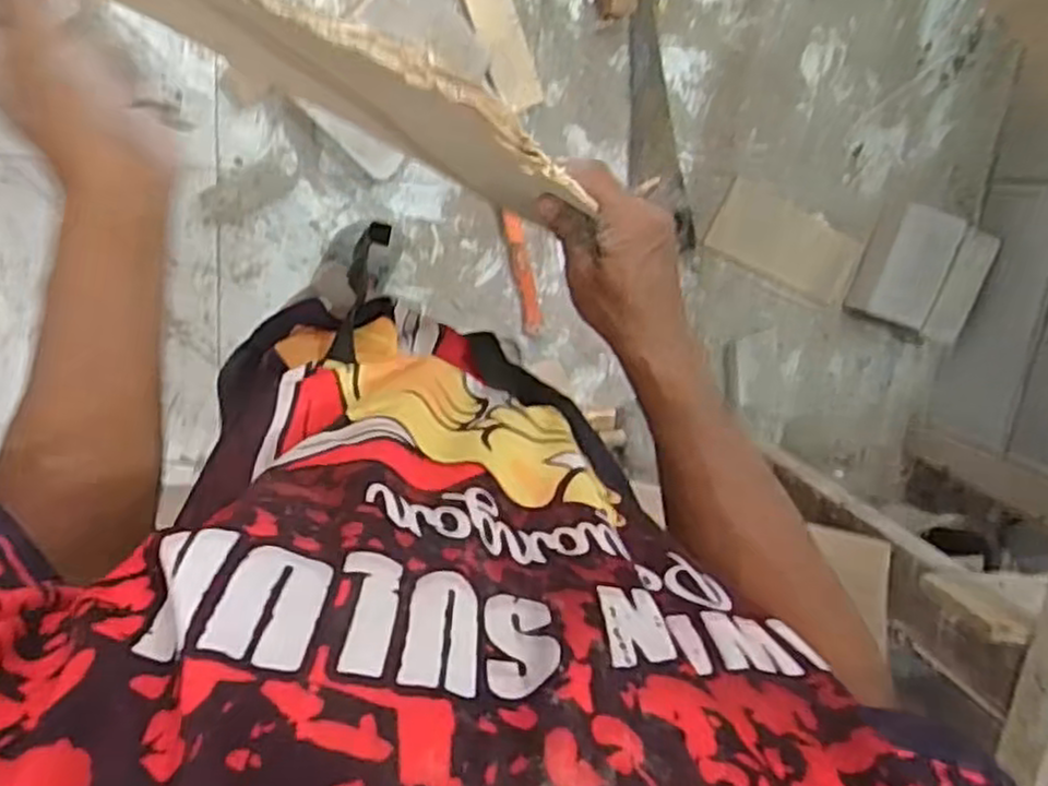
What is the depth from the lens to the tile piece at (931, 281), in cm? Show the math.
Edges: (947, 212), (899, 326)
Physical span across the view ~ 22.0 cm
Span in pixels = sqrt((947 - 899)**2 + (326 - 212)**2) = 124 px
Focal length ~ 810 px
Depth = focal length * physical span / span in pixels = 810 * 22.0 / 124 = 143.7 cm
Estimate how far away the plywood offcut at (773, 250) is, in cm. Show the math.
Edges: (719, 208), (852, 277)
Physical span across the view ~ 26.4 cm
Span in pixels = sqrt((852 - 719)**2 + (277 - 208)**2) = 150 px
Depth = focal length * physical span / span in pixels = 810 * 26.4 / 150 = 142.6 cm
